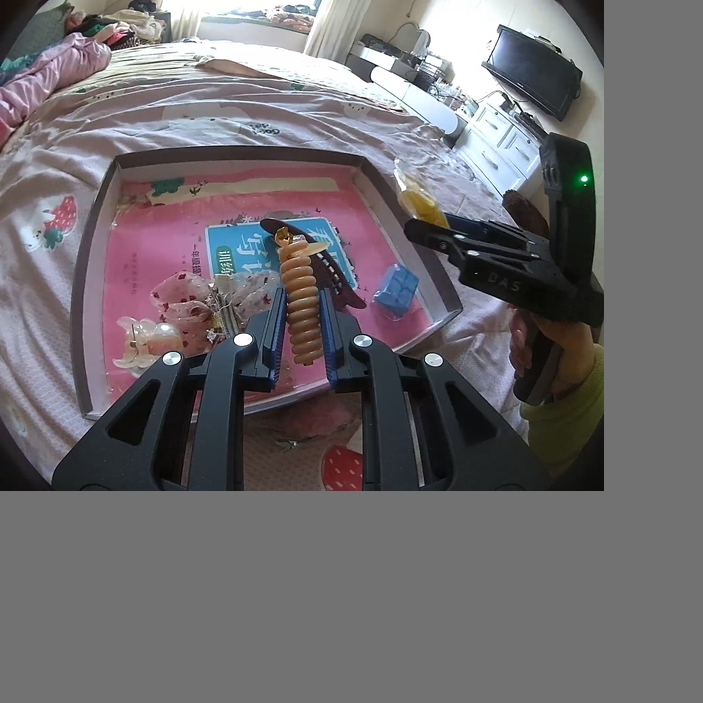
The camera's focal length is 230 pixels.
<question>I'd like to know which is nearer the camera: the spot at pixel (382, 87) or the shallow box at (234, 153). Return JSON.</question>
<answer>{"value": "shallow box at (234, 153)"}</answer>
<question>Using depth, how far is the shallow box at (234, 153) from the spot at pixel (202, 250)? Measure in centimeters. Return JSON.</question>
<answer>{"value_cm": 11.2}</answer>
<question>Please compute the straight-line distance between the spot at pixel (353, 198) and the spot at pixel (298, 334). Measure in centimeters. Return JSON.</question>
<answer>{"value_cm": 21.3}</answer>
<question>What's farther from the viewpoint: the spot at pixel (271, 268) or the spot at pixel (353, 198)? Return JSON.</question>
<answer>{"value": "spot at pixel (353, 198)"}</answer>
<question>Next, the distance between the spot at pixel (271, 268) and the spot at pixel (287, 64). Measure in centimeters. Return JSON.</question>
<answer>{"value_cm": 96.3}</answer>
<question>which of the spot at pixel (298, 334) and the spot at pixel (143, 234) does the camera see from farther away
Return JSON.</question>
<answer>{"value": "spot at pixel (143, 234)"}</answer>
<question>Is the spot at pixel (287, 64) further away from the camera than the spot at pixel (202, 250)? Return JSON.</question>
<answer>{"value": true}</answer>
